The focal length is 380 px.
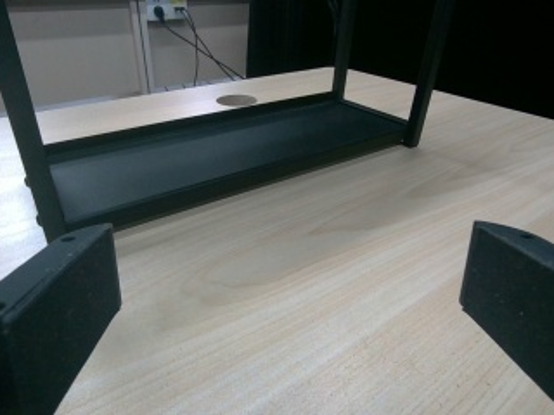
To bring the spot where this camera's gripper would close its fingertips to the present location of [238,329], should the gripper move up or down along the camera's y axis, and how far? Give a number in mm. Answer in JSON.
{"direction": "down", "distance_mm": 38}

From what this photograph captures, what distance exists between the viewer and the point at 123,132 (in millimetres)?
250

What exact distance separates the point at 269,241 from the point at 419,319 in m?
0.076

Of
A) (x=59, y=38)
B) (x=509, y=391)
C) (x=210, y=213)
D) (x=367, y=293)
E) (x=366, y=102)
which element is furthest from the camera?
(x=59, y=38)

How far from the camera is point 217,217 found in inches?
8.04

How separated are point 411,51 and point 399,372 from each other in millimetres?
1009

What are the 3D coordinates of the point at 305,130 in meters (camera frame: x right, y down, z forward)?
(0.021, -0.058, 0.286)

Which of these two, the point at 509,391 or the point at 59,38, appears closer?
the point at 509,391

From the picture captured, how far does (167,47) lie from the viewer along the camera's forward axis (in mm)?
1334

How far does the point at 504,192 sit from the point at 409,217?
0.075 metres

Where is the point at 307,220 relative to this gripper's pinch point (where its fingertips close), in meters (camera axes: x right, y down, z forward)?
(0.012, -0.001, 0.091)

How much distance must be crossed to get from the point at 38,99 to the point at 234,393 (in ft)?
4.465

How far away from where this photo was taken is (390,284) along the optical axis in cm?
16.5

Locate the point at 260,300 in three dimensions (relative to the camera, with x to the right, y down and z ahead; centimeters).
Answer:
(-0.7, 3.8, 15.4)

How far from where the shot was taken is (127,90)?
1323mm

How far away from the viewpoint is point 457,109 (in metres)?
0.386

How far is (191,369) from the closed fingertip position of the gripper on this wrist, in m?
0.059

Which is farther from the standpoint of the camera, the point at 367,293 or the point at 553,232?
the point at 553,232

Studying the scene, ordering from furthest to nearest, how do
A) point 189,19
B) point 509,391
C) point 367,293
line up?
point 189,19 > point 367,293 > point 509,391

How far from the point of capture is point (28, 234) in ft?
0.606

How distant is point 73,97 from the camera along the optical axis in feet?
4.037

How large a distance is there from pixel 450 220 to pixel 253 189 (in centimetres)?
11.3

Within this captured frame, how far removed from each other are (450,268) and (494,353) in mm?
46

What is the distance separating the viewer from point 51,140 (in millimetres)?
287

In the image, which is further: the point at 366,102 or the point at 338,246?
the point at 366,102

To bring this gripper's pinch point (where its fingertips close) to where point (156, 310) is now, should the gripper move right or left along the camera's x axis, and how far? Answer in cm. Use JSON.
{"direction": "left", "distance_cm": 5.2}

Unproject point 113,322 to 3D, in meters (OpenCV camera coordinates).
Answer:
(-0.062, 0.044, 0.140)
